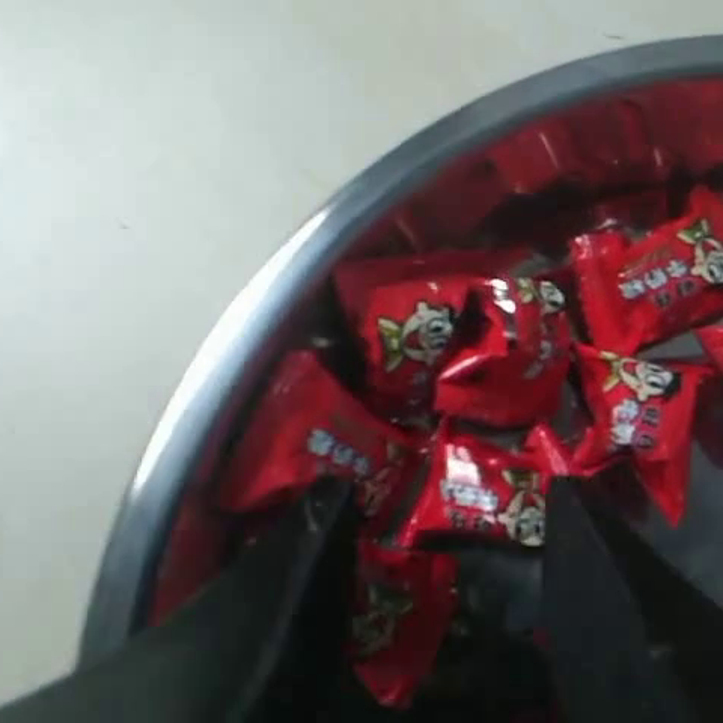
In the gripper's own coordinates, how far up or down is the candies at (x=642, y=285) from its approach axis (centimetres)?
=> Up: 2.7 cm
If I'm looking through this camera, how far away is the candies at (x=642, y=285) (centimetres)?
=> 15.5 cm
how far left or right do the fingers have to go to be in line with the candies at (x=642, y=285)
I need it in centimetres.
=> Right: 3.9 cm
